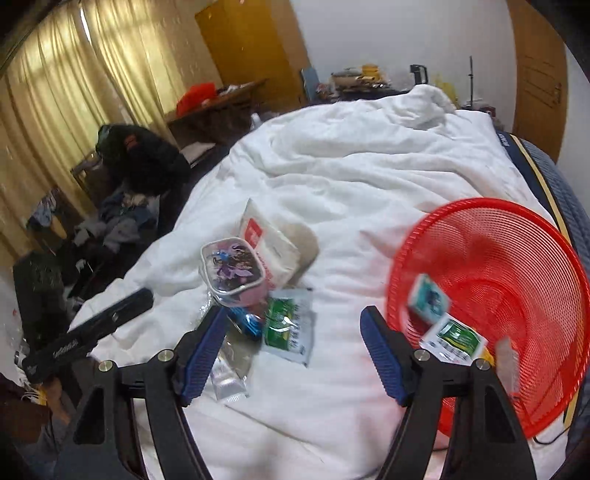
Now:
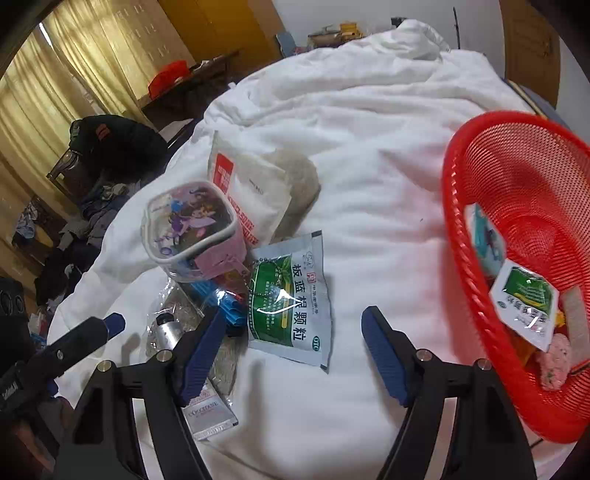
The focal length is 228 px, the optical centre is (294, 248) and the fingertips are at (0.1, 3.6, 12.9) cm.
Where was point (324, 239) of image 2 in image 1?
[315, 289]
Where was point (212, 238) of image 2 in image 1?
[250, 285]
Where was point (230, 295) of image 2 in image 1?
[256, 317]
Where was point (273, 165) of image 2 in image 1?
[289, 241]
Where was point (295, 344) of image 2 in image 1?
[290, 349]
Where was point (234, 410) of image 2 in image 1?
[247, 387]
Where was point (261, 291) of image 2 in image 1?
[274, 317]
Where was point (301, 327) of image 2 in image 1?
[295, 340]
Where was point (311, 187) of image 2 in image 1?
[312, 252]
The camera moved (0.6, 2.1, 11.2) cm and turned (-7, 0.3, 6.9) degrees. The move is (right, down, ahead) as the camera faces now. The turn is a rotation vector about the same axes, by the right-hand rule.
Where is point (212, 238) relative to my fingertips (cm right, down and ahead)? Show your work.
Match in image 1: (250, 285)
Lens distortion: too large to triangulate
Depth: about 13.5 cm
Right of the camera: about -5.1 cm
Down from the camera: about -0.6 cm
From the fingertips = (right, down, depth) - fingertips = (-5.1, -0.6, 13.5) - (0.1, 3.6, 12.9) = (-5.2, -4.2, 0.6) cm
Between the fingers? no
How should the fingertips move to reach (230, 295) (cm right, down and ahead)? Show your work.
Match in image 1: (256, 317)
Lens distortion: small
With the camera's turn undone = (256, 317) rotated by (7, -0.3, -6.9) degrees = (263, 292)
Parallax in x = 263 - 230 = 33 px
Pixels from centre = 263 - 294 = -31 px
Depth = (focal length * move right - pixels from centre * move ahead) / parallax = (228 * 0.6 - (-31) * 11.2) / 33 = (136.8 - (-347.2)) / 33 = 484 / 33 = 14.7 cm
Right of the camera: about -4.3 cm
Down from the camera: about 3.2 cm
From the fingertips = (right, down, depth) - fingertips = (-4.3, 3.2, 14.7) - (0.1, 3.6, 12.9) = (-4.4, -0.4, 1.8) cm
Between the fingers? no
